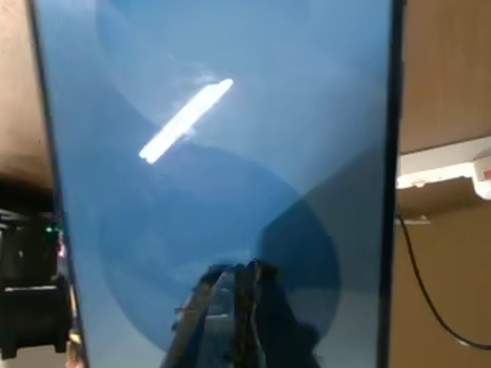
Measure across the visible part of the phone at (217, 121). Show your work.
Real size ≈ 6.4 cm
Edges: (48, 121), (397, 121)
Size in pixels = 397 − 48 = 349 px
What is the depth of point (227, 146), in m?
0.091
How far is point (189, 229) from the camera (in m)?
0.096
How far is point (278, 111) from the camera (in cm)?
8.8
